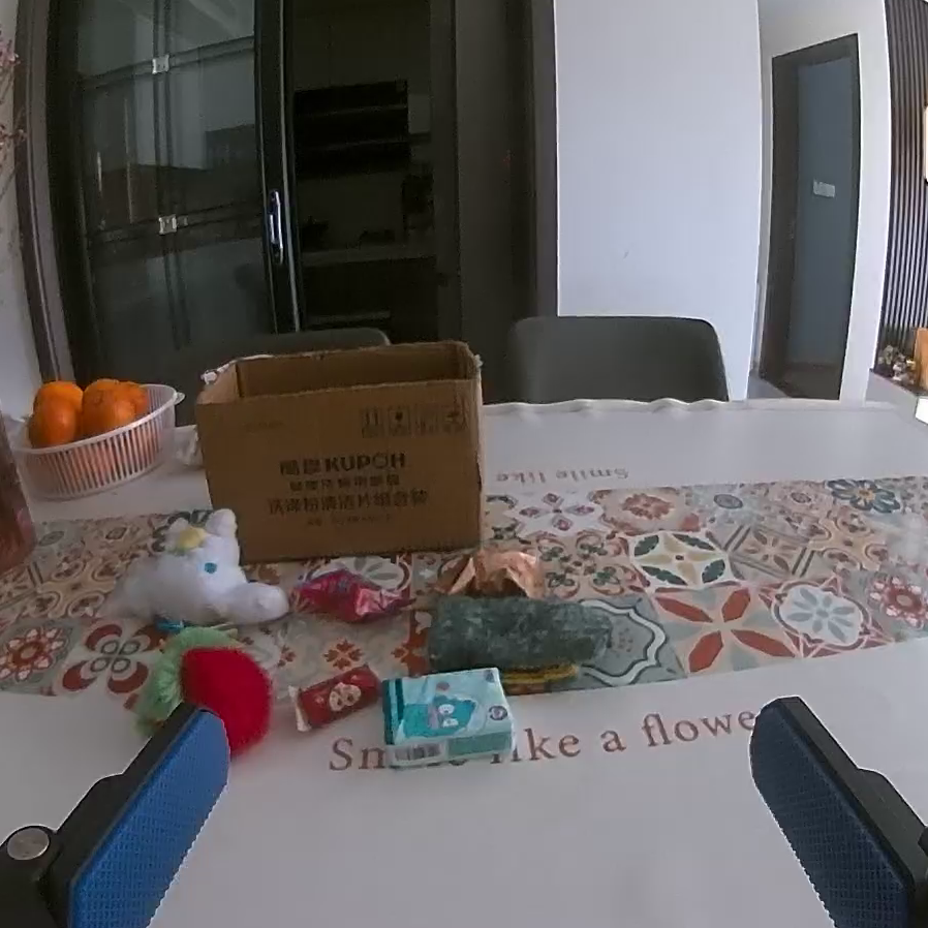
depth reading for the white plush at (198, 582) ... 0.432 m
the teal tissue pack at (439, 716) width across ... 0.071 m
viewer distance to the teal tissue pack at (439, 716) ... 0.345 m
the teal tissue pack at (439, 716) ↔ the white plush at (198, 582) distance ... 0.214 m
